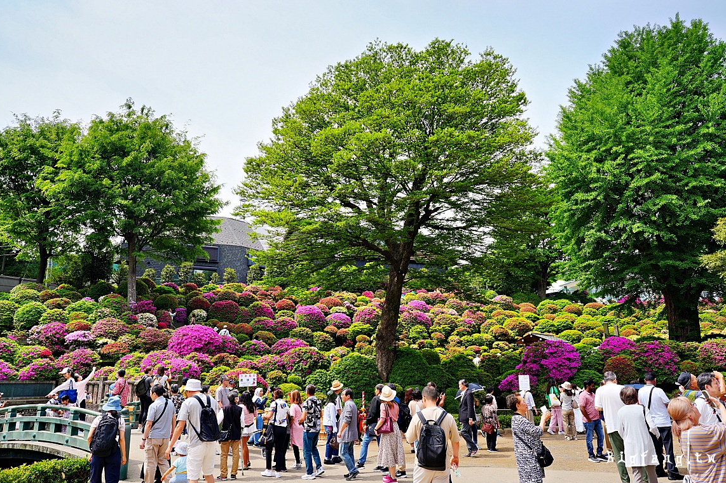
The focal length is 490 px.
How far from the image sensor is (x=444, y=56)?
17784 millimetres

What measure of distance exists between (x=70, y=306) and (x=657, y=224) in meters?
26.2

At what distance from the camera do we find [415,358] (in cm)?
1718

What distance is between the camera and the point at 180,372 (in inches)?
698

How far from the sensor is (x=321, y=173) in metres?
16.7

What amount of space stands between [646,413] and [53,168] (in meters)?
28.9

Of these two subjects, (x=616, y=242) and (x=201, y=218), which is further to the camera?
(x=201, y=218)

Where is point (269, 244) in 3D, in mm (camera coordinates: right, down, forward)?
(-3382, 92, 17826)

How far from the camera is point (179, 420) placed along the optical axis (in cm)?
701

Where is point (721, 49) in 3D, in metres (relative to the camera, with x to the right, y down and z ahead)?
(14.67, -7.89, 20.20)

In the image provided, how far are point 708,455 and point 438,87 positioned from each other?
13.7 metres

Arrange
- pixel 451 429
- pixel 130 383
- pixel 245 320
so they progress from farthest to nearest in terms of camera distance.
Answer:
pixel 245 320, pixel 130 383, pixel 451 429

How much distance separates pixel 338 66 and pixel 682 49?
1466 cm

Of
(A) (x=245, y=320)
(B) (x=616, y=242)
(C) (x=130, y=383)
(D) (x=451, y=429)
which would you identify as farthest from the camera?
(A) (x=245, y=320)

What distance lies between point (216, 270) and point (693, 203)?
34.3 m

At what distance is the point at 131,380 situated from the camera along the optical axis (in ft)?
55.8

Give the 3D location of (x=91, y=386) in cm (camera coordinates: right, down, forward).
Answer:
(-938, 503, 1706)

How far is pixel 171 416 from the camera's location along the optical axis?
8.26 metres

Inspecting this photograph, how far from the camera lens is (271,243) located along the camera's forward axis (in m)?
17.7

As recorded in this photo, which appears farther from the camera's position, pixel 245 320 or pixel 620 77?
pixel 245 320

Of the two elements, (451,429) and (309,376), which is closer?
(451,429)

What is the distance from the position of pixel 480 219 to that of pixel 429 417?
39.7 feet

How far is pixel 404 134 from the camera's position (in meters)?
15.8
